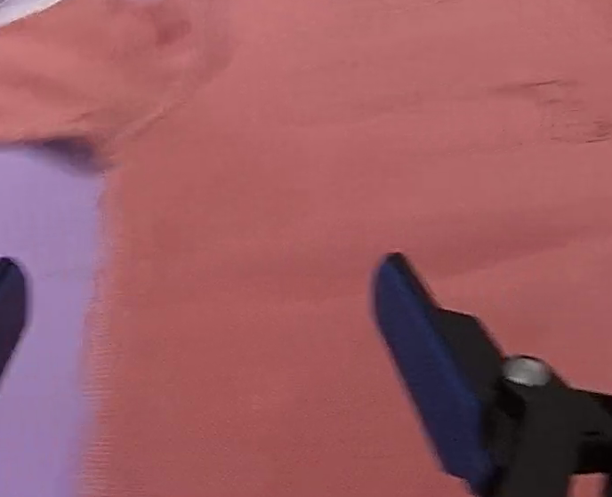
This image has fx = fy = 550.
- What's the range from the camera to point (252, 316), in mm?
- Point (252, 316) sits about 205 millimetres away.
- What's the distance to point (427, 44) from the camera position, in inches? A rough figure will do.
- It's about 12 inches away.
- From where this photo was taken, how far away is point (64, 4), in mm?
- Looks like 307 millimetres.
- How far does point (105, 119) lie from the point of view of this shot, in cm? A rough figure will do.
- 25 centimetres or so.
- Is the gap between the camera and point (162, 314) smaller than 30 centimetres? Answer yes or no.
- yes
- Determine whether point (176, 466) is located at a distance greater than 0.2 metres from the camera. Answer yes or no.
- no
